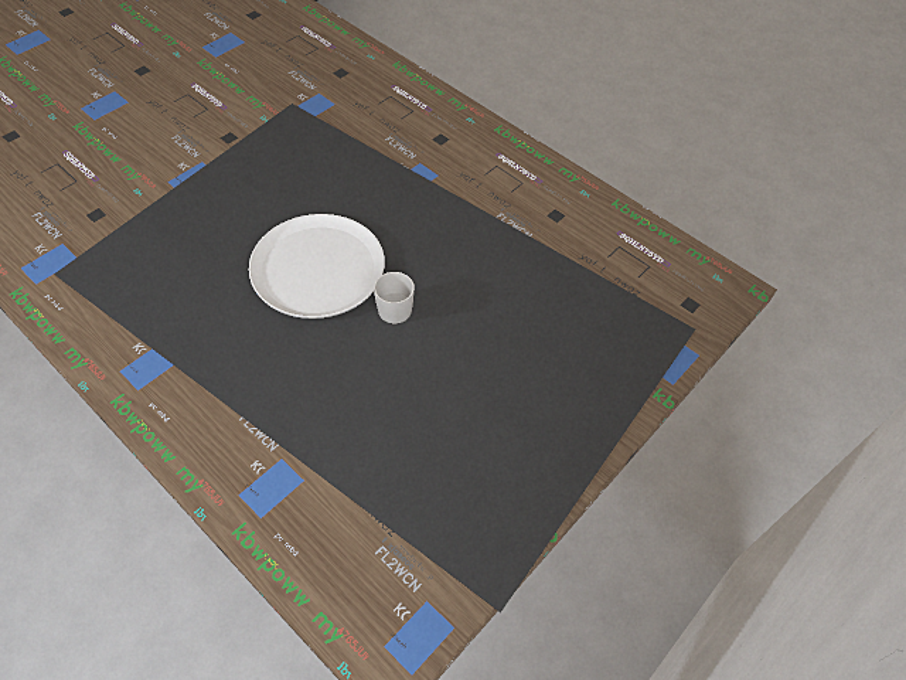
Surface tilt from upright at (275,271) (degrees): 90
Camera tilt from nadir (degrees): 35
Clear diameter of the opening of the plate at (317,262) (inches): 6.3
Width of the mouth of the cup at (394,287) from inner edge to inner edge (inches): 1.7
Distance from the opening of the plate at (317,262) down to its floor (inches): 0.4
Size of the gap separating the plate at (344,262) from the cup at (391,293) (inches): 0.4
